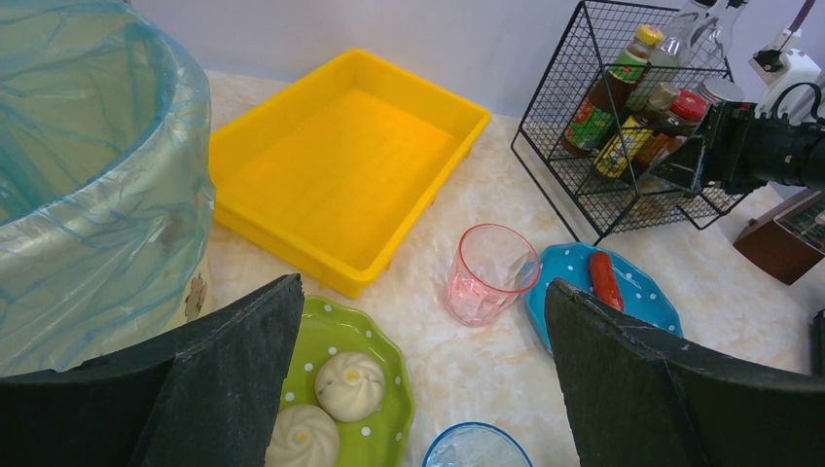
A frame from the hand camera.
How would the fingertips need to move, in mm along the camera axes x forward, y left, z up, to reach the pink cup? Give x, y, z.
(313, -85, -15)
